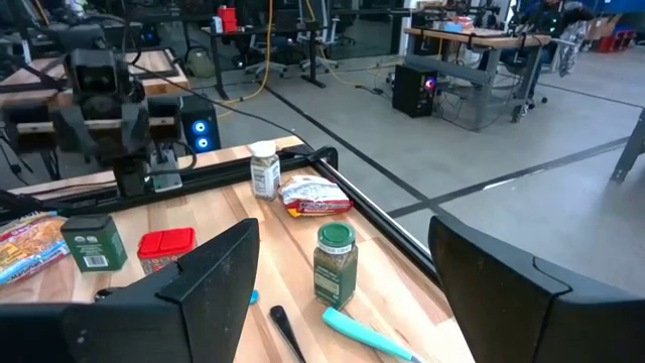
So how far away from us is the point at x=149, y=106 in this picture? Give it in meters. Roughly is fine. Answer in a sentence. The camera is separated from the point at x=149, y=106 by 0.44 meters.
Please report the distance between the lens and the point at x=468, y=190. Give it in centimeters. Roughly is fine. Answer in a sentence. The z-distance from the camera to the point at x=468, y=190 is 230 centimeters.
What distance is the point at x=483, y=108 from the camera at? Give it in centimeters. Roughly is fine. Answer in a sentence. The range from the camera to the point at x=483, y=108 is 310 centimeters.
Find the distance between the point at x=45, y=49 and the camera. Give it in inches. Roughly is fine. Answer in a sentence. In this image, the depth of the point at x=45, y=49 is roughly 82 inches.
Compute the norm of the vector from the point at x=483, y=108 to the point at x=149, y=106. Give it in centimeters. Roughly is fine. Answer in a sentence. distance from the point at x=483, y=108 to the point at x=149, y=106 is roughly 325 centimeters
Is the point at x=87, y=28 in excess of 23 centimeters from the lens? Yes
